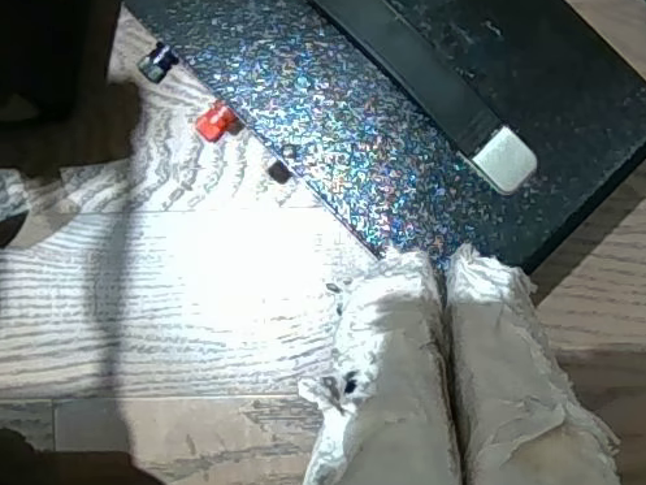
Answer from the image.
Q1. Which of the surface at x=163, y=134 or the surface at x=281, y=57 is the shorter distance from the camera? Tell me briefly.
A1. The surface at x=281, y=57 is closer to the camera.

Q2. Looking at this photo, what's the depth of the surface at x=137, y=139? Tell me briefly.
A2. Depth: 622 mm.

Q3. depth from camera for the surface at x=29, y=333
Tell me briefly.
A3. That's 625 mm.

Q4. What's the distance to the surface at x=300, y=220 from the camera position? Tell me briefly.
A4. About 614 mm.

